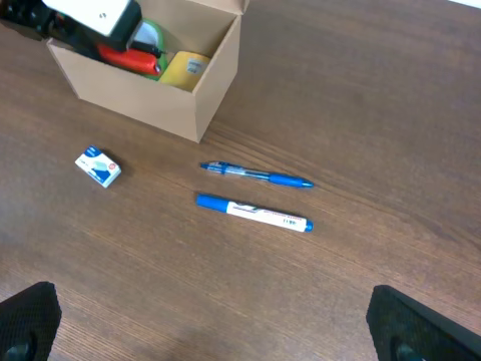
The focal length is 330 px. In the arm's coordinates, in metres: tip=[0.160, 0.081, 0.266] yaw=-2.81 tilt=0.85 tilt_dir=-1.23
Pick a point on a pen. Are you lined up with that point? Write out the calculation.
Pen: at (292, 222)
Spot straight below the gripper: (217, 317)
Offset right in the picture ≈ 0.087 m
Offset up in the picture ≈ 0.103 m
Picture right, in the arm's axes = (cos(yaw), sin(yaw)) = (cos(-2.81), sin(-2.81)) = (-0.946, -0.326)
Picture up, in the arm's axes = (-sin(yaw), cos(yaw)) = (0.326, -0.946)
Move = offset right · picture right + offset up · picture up = 0.087 · (-0.946, -0.326) + 0.103 · (0.326, -0.946) = (-0.049, -0.126) m
Goal = tip + move = (0.160, 0.081) + (-0.049, -0.126) = (0.111, -0.045) m
Length of the move = √((-0.049)² + (-0.126)²) = 0.135 m
Lined up (within 0.02 m)? 0.135 ≥ 0.02, so no
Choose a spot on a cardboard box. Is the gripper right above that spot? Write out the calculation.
Cardboard box: at (198, 23)
Spot straight below the gripper: (217, 317)
Offset right in the picture ≈ -0.024 m
Offset up in the picture ≈ 0.356 m
Picture right, in the arm's axes = (cos(yaw), sin(yaw)) = (cos(-2.81), sin(-2.81)) = (-0.946, -0.326)
Picture up, in the arm's axes = (-sin(yaw), cos(yaw)) = (0.326, -0.946)
Move = offset right · picture right + offset up · picture up = -0.024 · (-0.946, -0.326) + 0.356 · (0.326, -0.946) = (0.139, -0.329) m
Goal = tip + move = (0.160, 0.081) + (0.139, -0.329) = (0.299, -0.248) m
Length of the move = √(0.139² + (-0.329)²) = 0.357 m
Lined up (within 0.02 m)? 0.357 ≥ 0.02, so no
